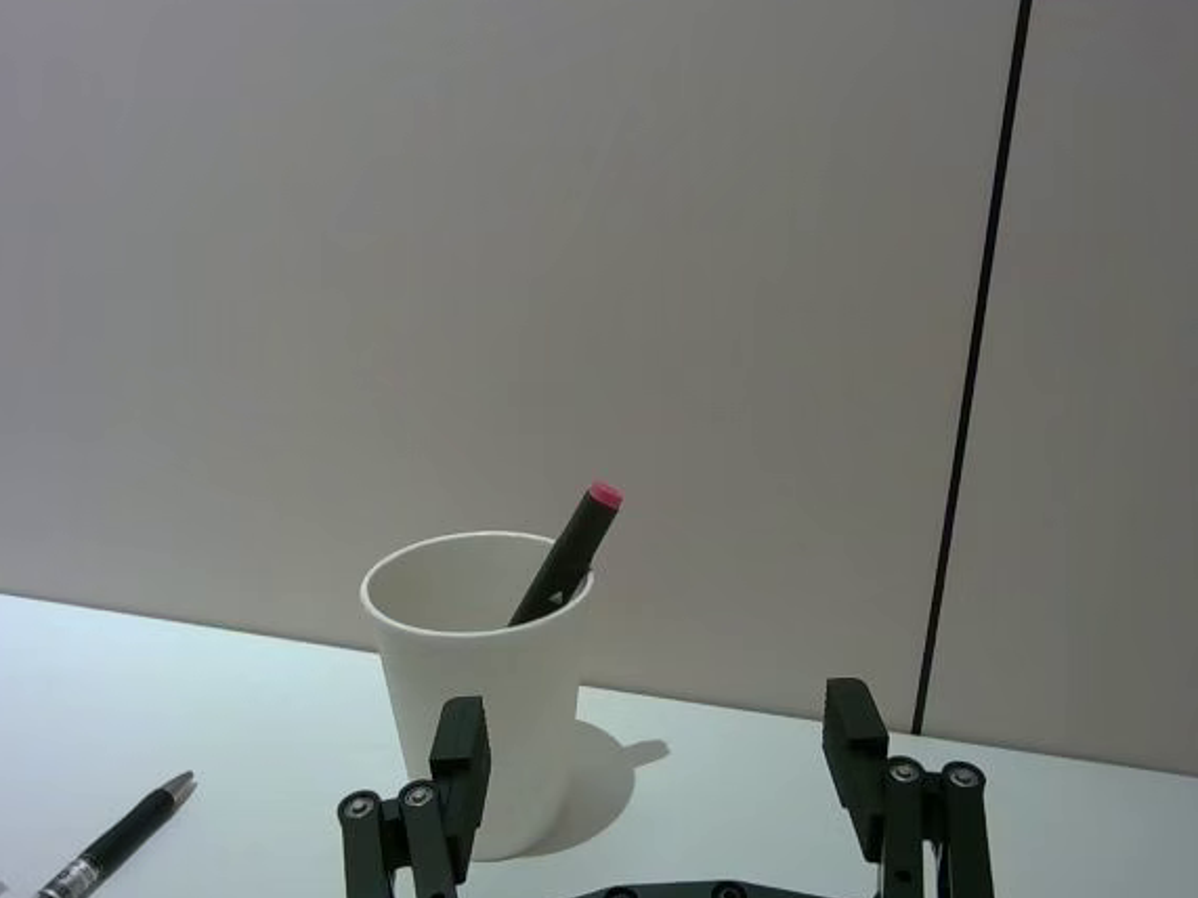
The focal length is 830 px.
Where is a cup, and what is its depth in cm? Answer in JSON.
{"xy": [443, 594], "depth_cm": 35.4}
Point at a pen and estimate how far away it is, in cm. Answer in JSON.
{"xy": [99, 861], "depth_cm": 32.3}
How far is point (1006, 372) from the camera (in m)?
0.345
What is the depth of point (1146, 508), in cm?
34.9
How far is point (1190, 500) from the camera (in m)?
0.343
